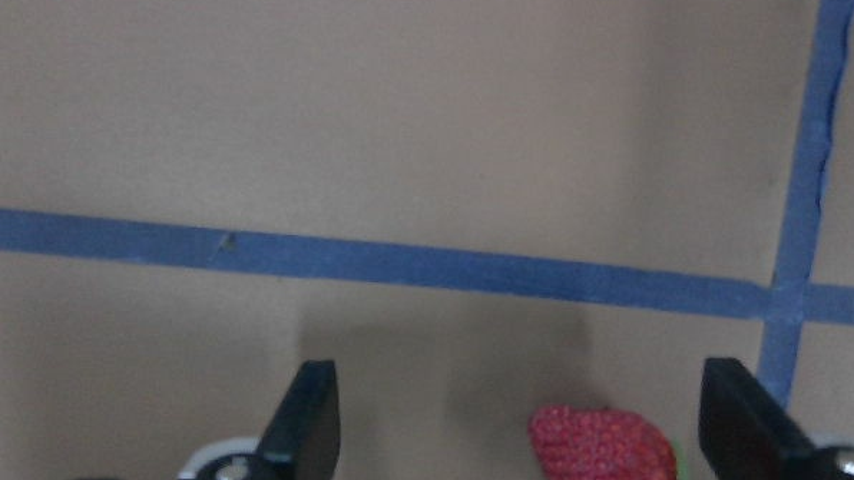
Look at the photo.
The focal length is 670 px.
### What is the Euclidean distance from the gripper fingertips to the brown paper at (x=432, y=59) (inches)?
3.2 in

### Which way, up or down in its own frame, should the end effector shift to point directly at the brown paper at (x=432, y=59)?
up

